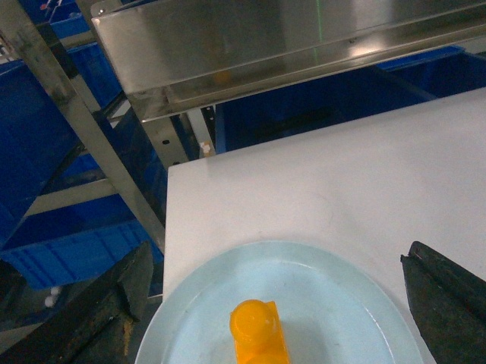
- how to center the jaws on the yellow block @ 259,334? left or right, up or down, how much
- 3 mm left; 82 mm down
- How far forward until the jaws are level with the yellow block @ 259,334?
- 27 mm
